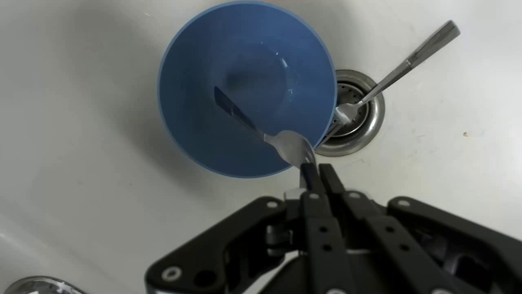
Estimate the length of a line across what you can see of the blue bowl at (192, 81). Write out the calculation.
Actual size ≈ 16.6 cm
Opposite edges: (176, 142), (317, 35)
Size in pixels = √((317 − 176)² + (142 − 35)²) = 177 px
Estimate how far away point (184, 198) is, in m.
0.35
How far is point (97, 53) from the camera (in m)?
0.30
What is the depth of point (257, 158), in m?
0.34
